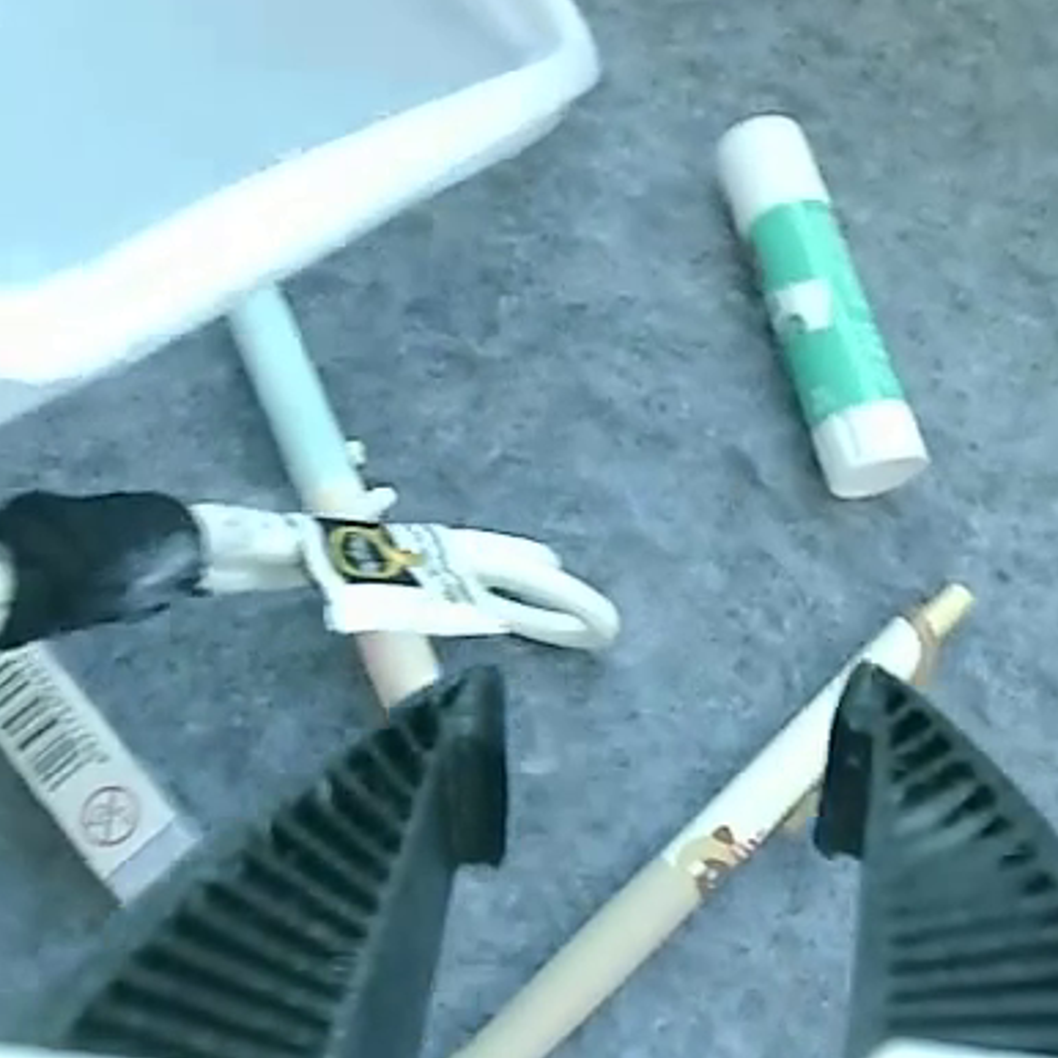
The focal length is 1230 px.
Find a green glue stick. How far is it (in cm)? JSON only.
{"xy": [859, 417], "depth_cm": 24.3}
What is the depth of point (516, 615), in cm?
22.9
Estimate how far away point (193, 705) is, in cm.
23.7
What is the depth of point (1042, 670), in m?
0.243
